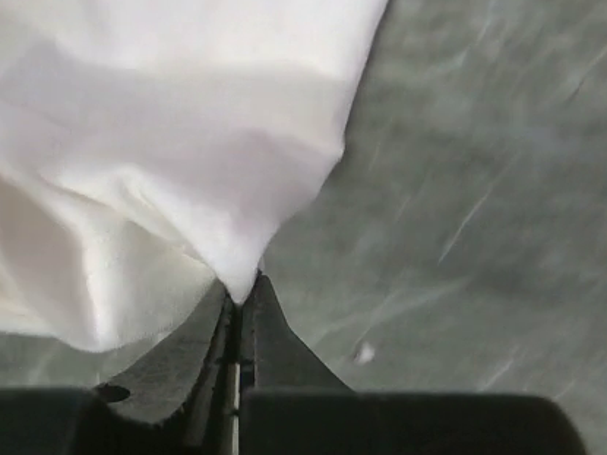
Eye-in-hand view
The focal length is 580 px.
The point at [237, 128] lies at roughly 19.8 centimetres from the camera.
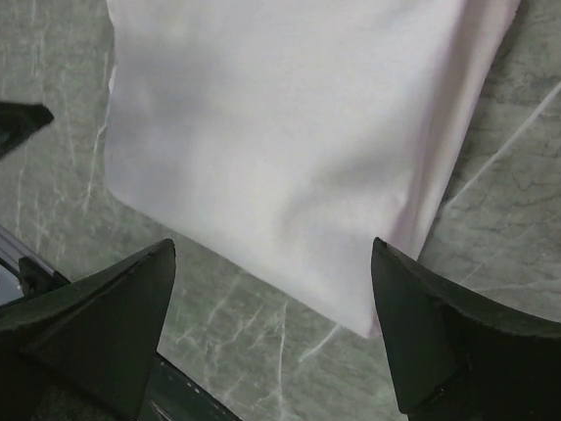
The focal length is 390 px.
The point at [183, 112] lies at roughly 26.8 centimetres from the camera.
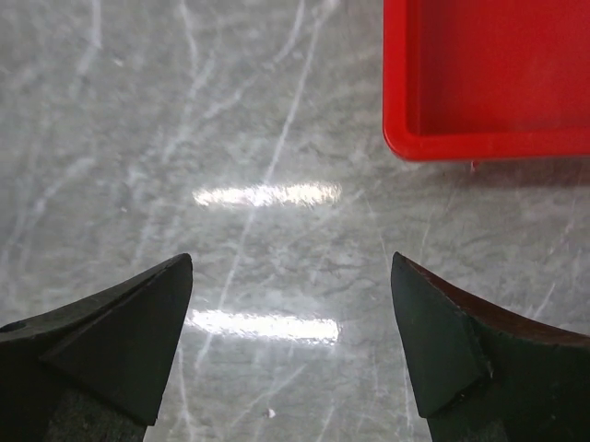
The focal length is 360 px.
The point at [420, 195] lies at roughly 28.1 centimetres from the camera.
